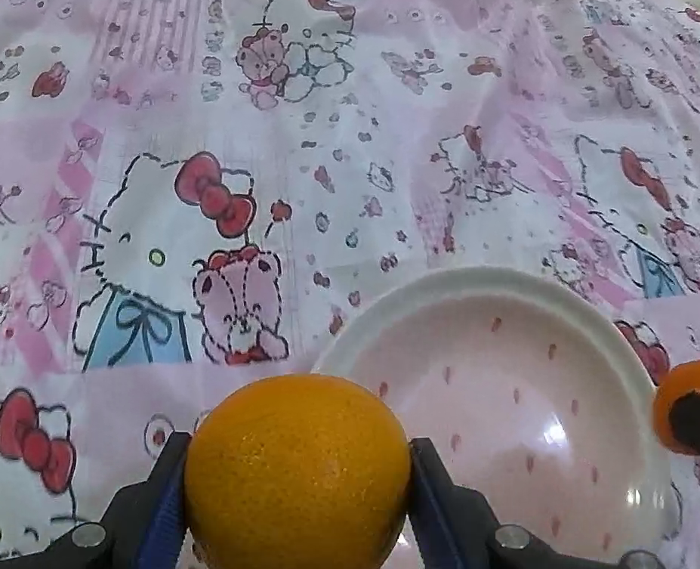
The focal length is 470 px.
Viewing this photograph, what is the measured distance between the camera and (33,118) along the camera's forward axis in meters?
0.239

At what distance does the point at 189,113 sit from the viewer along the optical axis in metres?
0.276

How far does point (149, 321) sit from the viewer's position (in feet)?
0.659

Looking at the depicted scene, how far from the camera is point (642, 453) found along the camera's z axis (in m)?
0.203

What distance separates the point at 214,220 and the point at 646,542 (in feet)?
0.925

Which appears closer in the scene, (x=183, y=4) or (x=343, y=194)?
(x=343, y=194)

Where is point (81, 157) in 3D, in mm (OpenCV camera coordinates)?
(-159, -81, 241)

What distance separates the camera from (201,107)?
280 millimetres

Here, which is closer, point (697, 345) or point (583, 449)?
point (583, 449)

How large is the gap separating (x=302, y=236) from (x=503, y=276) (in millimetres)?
107

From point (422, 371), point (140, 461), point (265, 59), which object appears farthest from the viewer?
point (265, 59)

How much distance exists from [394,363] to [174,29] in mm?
295

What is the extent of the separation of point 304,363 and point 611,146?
298 mm

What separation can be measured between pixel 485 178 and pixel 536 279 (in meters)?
0.082

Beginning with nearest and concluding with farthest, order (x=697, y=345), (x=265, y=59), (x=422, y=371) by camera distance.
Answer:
1. (x=422, y=371)
2. (x=697, y=345)
3. (x=265, y=59)

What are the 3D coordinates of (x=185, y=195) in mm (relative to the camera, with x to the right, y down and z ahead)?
(-88, -50, 239)

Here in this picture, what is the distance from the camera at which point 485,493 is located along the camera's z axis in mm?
204

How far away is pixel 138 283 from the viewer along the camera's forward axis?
0.685 ft

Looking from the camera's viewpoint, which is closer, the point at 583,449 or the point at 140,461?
the point at 140,461

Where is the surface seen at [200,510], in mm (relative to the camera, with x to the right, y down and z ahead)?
(-30, 47, 84)

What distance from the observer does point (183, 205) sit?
0.775 ft

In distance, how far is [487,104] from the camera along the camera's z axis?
31.1 centimetres

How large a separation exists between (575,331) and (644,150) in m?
0.209
